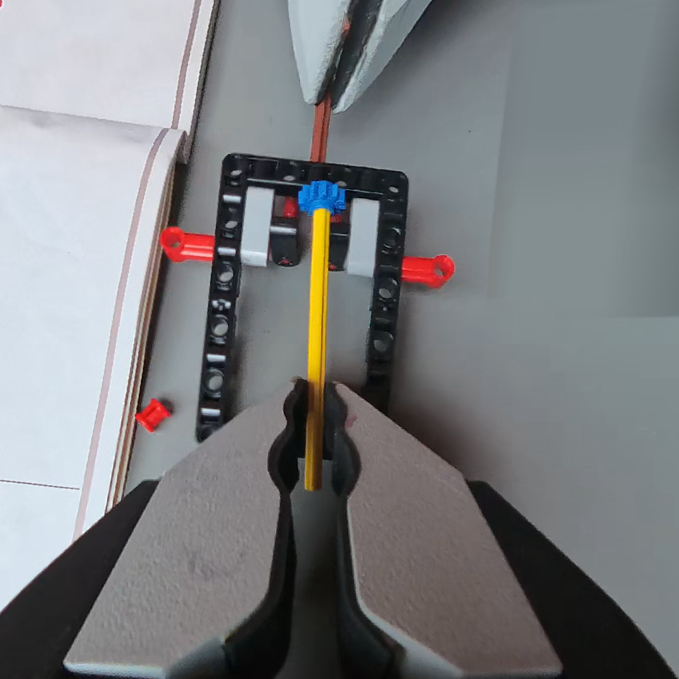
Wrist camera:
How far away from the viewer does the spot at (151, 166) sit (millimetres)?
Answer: 175 mm
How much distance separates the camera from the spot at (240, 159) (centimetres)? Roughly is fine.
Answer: 16 cm
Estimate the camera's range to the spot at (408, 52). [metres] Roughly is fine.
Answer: 0.23 m
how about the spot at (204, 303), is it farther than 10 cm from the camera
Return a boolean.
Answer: true
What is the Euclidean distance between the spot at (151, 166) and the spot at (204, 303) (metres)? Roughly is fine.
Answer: 0.05 m
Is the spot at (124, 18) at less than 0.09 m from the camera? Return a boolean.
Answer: false
